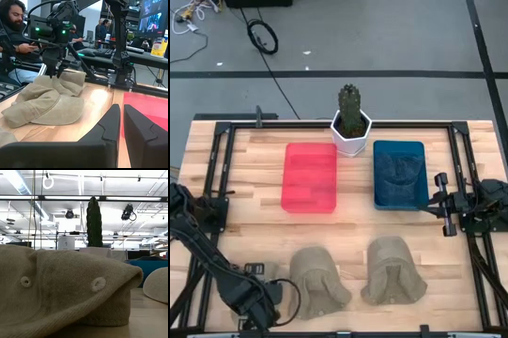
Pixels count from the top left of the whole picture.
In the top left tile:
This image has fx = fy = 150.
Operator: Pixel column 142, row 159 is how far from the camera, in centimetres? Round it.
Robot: 6
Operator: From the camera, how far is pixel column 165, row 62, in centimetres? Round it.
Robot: 100
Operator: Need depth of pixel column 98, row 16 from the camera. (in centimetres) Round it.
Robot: 450
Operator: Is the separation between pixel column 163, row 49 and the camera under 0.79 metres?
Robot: No
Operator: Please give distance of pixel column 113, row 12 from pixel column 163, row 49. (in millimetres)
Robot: 666
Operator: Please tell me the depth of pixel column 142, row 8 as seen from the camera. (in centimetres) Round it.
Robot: 133
